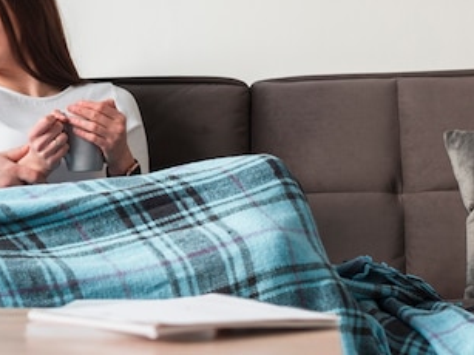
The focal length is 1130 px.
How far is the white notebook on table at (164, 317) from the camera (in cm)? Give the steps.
Endpoints: (28, 313), (338, 324)
True size: about 27.6 cm
Size in pixels = sqrt((338 - 28)^2 + (324 - 313)^2) = 310 px
Distance = focal length * true size / size in pixels = 1130 * 27.6 / 310 = 100.6 cm
